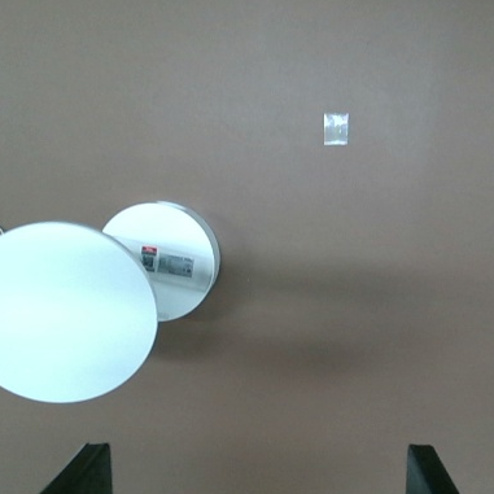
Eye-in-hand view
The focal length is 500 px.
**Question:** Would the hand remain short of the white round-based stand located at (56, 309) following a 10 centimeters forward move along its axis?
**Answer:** yes

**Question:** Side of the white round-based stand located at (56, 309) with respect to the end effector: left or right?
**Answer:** left

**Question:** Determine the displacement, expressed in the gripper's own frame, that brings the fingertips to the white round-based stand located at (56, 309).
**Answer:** left 13.4 centimeters, up 2.3 centimeters, forward 14.4 centimeters

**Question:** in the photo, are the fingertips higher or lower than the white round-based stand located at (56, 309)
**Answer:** lower

